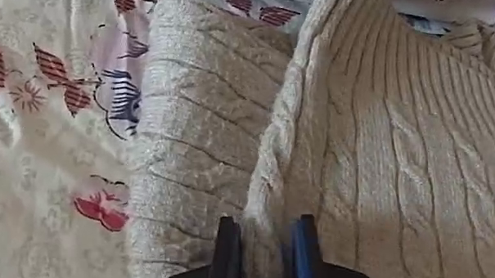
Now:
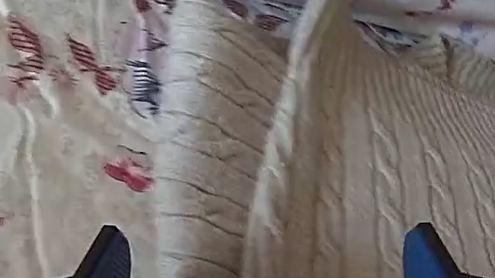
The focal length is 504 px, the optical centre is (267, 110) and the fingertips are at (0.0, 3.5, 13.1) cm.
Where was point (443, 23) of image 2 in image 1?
[477, 7]
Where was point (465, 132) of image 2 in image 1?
out of view
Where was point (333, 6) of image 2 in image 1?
out of view
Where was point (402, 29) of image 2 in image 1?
[431, 17]
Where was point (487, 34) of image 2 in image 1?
out of view
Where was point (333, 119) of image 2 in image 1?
[345, 113]
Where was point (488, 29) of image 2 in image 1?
out of view
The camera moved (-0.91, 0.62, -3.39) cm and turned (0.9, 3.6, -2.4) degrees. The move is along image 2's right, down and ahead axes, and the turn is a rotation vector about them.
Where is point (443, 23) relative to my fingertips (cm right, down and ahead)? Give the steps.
Same point in image 1: (477, 7)
Lens distortion: too large to triangulate
Estimated depth ≈ 26.7 cm
Right of the camera ≈ 9.8 cm
Down from the camera ≈ -4.9 cm
From the fingertips = (right, down, depth) - fingertips = (9.8, -4.9, 26.7) - (0.0, 3.5, 13.1) = (9.8, -8.4, 13.6) cm
Between the fingers? no
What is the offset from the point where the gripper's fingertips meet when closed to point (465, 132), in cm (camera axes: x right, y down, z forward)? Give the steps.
Same point in image 1: out of view, so can't triangulate
Estimated depth ≈ 26.2 cm
Right of the camera ≈ 10.9 cm
Down from the camera ≈ 1.2 cm
From the fingertips = (right, down, depth) - fingertips = (10.9, 1.2, 26.2) - (0.0, 3.5, 13.1) = (10.9, -2.3, 13.1) cm
Between the fingers? no
